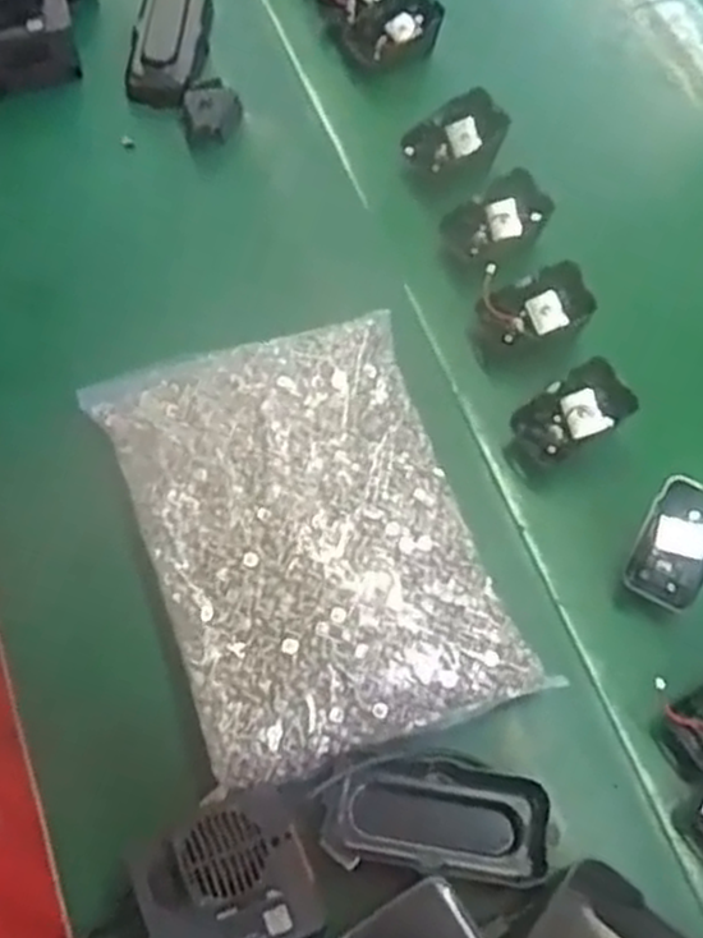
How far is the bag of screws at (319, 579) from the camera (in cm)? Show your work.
Edges: (251, 341), (393, 740)
Actual size ≈ 23.5 cm
Size in pixels = √((393 - 251)² + (740 - 341)²) = 424 px
Focal length ≈ 990 px
Distance from the camera = focal length × actual size / size in pixels = 990 × 23.5 / 424 = 54.9 cm
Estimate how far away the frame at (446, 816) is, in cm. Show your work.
Edges: (315, 796), (549, 823)
Actual size ≈ 12.0 cm
Size in pixels = √((549 - 315)² + (823 - 796)²) = 236 px
Distance from the camera = focal length × actual size / size in pixels = 990 × 12.0 / 236 = 50.3 cm
